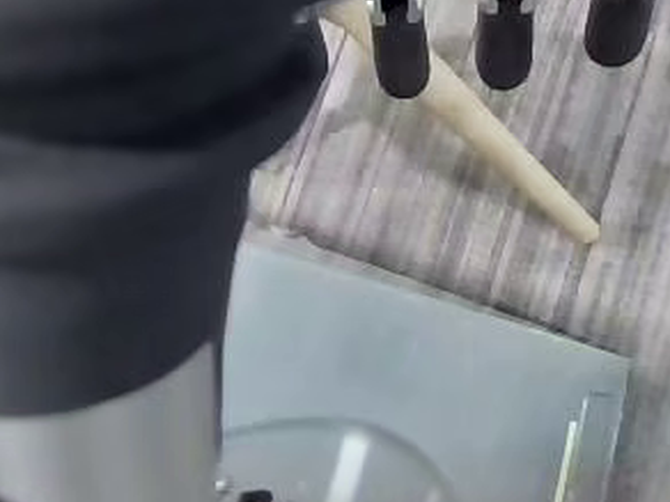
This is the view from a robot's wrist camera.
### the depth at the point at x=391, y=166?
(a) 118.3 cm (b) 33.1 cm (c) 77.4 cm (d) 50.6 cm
(c) 77.4 cm

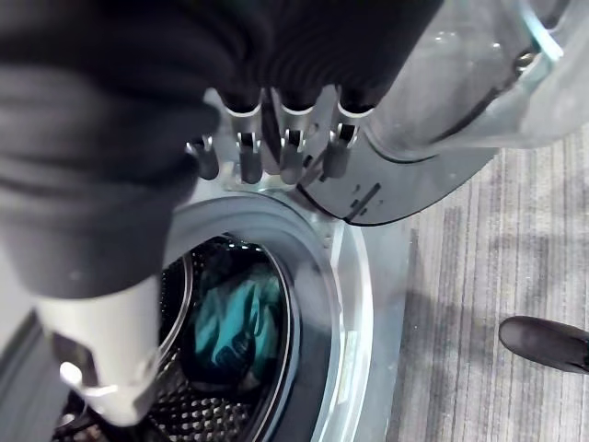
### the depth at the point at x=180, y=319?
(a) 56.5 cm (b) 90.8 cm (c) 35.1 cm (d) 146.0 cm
(a) 56.5 cm

